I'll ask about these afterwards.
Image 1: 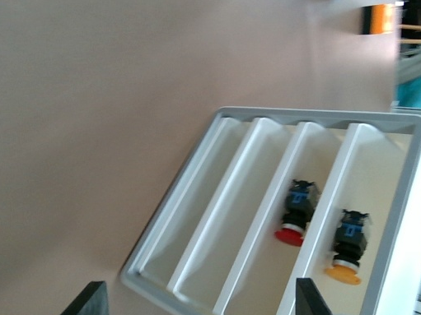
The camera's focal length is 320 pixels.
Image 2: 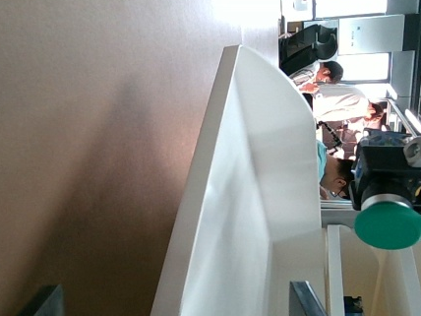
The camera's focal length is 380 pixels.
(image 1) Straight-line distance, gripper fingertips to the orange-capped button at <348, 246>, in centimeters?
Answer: 20.8 cm.
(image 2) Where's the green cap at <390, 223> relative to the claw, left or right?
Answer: Right.
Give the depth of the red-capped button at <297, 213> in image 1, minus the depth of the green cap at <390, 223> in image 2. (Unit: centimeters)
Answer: 6.8 cm.
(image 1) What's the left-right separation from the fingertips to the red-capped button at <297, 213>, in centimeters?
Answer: 9.8 cm to the right.
